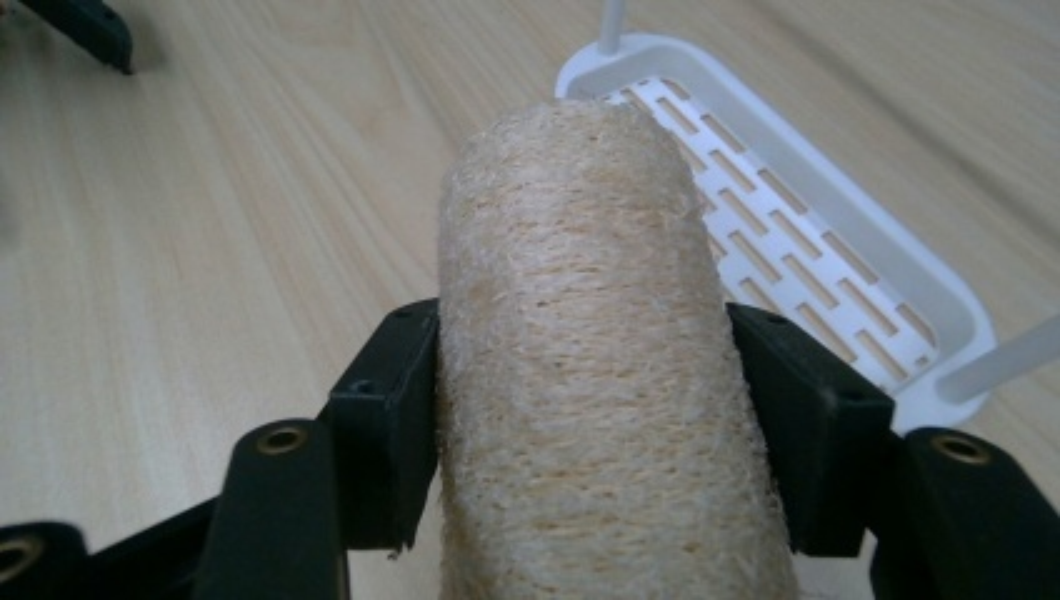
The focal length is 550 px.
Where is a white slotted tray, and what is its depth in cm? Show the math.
Position in the image: (823, 261)
Endpoints: (581, 50), (978, 406)
Size in the image = sqrt((978 - 581)**2 + (406 - 50)**2) = 533 px
Real size ~ 16.6 cm
Depth = focal length * real size / size in the image = 550 * 16.6 / 533 = 17.1 cm
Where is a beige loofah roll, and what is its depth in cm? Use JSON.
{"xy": [608, 498], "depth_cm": 6.2}
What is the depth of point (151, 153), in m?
0.198
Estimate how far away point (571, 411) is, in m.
0.067
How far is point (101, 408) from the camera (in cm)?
15.1
